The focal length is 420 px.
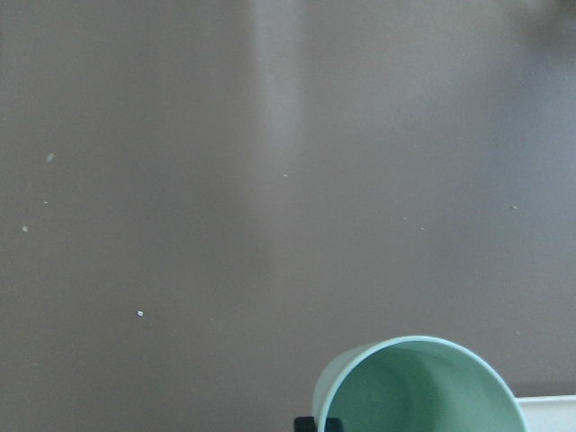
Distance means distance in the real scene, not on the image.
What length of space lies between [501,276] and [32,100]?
406 mm

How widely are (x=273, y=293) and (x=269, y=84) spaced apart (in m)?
0.17

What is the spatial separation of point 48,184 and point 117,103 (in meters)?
0.08

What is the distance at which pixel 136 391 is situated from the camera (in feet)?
1.01

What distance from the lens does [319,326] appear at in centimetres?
32.8

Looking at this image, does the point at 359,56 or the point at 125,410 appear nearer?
the point at 125,410

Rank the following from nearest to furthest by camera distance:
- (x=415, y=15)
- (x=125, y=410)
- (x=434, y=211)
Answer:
(x=125, y=410) < (x=434, y=211) < (x=415, y=15)

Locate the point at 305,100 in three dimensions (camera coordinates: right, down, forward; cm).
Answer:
(1.4, -9.9, 35.2)

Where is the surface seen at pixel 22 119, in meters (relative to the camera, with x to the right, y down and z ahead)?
(-0.209, -0.078, 0.327)

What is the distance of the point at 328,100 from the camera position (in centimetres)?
35.4

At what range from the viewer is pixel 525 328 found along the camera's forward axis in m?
0.34

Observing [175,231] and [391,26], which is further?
[391,26]

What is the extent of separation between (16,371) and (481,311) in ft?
1.18

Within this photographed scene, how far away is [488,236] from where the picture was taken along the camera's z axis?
13.84 inches

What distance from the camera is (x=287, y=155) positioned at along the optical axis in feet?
1.13

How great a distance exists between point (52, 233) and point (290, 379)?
0.696ft

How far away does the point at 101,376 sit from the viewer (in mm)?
307

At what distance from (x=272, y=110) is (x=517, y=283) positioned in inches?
9.86

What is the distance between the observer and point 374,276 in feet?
1.11

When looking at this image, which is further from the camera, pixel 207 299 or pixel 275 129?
pixel 275 129

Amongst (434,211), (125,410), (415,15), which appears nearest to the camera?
(125,410)

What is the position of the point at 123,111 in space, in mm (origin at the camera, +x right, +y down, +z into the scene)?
(-132, -86, 336)

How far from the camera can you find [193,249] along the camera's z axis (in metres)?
0.33
